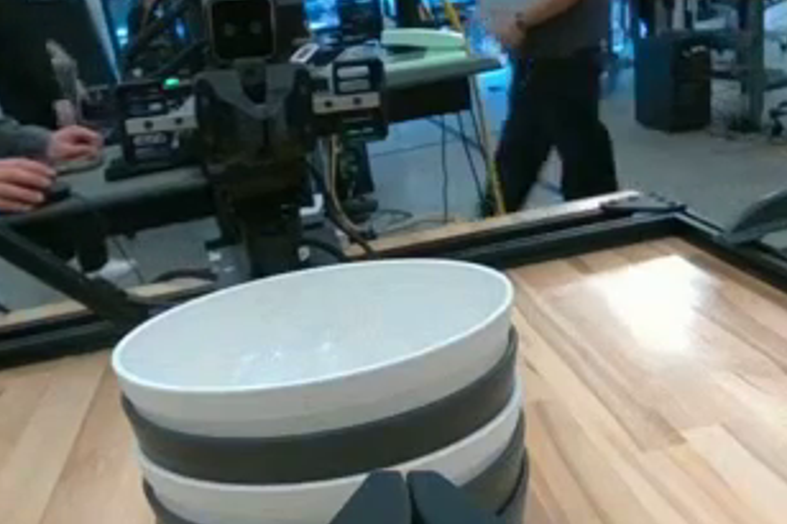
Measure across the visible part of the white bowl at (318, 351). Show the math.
True size: about 12.9 cm
Edges: (121, 382), (507, 318)
Size in the image = sqrt((507 - 121)^2 + (382 - 318)^2) = 391 px
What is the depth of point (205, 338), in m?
0.35
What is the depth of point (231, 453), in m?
0.26
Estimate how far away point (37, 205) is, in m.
1.16
